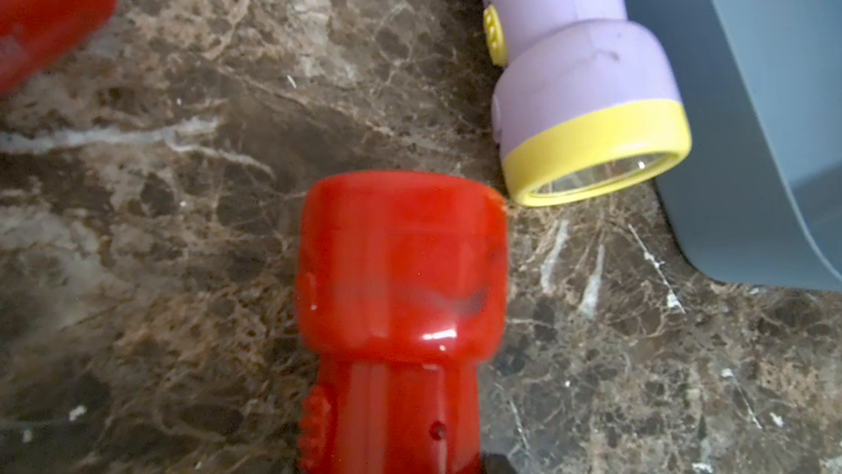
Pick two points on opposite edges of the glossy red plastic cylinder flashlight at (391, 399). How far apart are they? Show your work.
True span ~ 3.2 cm
Edges: (307, 399), (477, 399)
Apparent span = 477 - 307 = 170 px
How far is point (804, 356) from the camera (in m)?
0.169
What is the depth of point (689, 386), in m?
0.149
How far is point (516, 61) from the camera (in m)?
0.115
